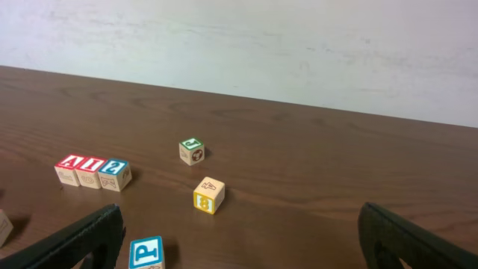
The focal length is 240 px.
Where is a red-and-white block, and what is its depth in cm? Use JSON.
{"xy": [65, 167], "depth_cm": 32.1}
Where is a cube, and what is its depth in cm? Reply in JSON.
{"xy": [191, 146], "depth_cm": 38.2}
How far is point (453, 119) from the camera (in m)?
0.57
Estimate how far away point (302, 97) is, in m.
0.62
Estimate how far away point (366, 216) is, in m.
0.09
